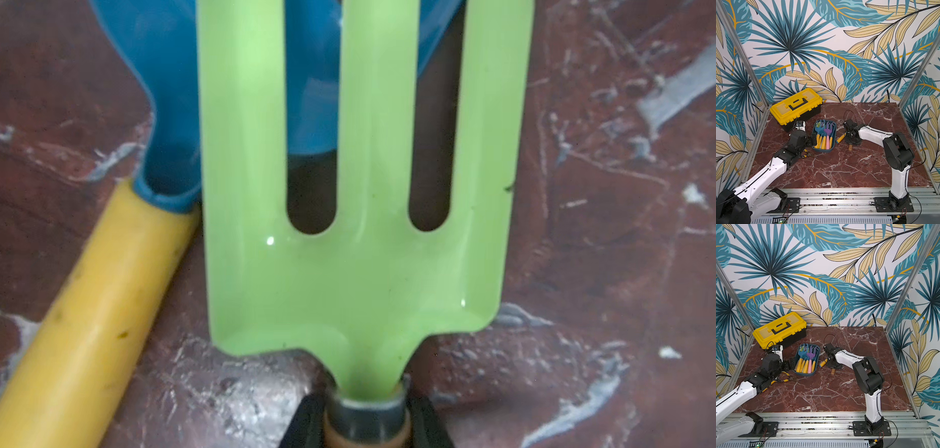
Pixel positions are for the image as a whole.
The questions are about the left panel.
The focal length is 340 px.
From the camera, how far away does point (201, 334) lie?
98 mm

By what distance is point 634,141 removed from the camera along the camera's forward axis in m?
0.084

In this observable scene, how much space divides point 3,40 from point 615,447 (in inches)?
7.63

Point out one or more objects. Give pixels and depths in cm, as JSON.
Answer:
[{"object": "rake", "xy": [365, 182], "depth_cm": 7.4}, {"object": "yellow handle", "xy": [58, 366], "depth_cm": 7.8}]

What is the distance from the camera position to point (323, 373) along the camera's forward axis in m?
0.098

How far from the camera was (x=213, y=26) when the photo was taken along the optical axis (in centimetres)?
6.4

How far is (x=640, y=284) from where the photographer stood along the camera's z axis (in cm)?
9.0

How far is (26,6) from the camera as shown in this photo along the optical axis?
8.5 cm

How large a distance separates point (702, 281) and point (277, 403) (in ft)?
0.393

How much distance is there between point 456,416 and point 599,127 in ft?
0.268

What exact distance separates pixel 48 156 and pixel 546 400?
0.149m

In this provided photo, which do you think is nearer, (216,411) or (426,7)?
(426,7)

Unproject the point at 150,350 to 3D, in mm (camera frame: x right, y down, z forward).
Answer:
(-59, 34, 100)

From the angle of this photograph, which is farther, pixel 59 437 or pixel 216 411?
pixel 216 411

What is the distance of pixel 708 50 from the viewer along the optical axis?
8.0cm

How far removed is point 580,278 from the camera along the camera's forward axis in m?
0.090

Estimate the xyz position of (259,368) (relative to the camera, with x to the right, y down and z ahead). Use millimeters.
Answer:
(-28, 38, 99)
